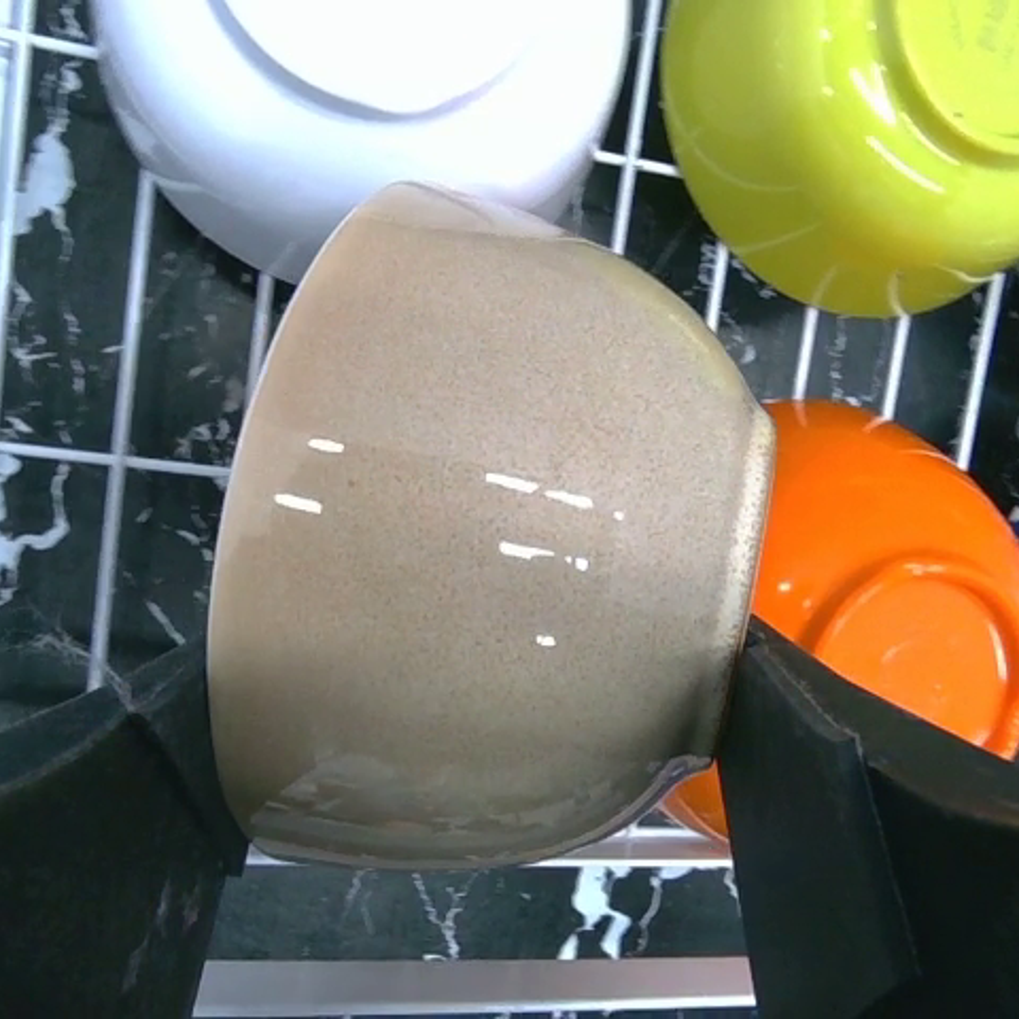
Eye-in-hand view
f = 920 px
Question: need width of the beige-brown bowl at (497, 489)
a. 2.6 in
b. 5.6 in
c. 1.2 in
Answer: a

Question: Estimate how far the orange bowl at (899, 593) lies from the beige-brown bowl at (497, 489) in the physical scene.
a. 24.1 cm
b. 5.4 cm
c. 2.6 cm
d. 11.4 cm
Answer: d

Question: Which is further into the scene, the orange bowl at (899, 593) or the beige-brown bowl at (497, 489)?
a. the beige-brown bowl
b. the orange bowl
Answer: b

